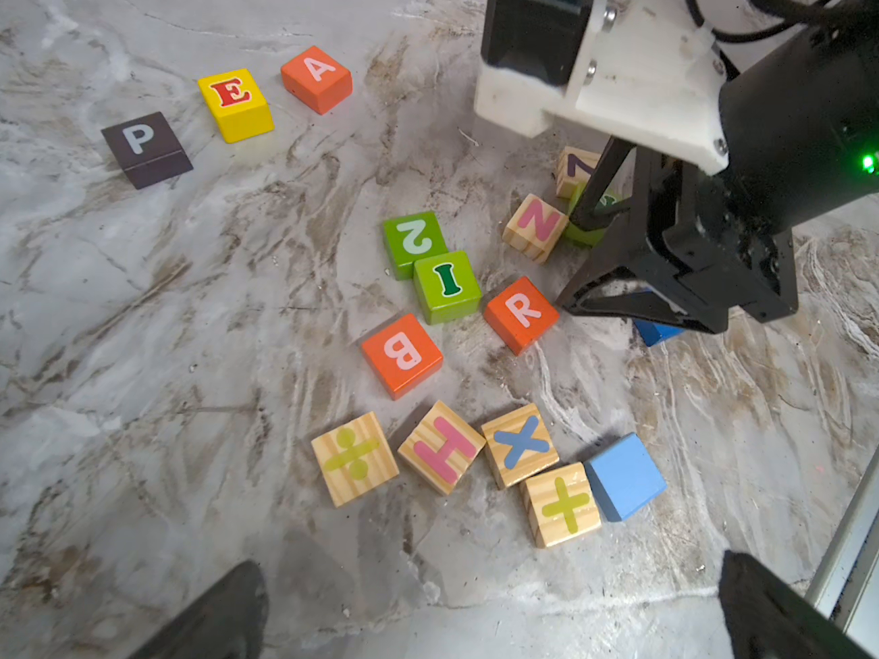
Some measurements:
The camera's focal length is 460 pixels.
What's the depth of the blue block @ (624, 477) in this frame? 8.7 inches.
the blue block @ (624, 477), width 1.3 inches.
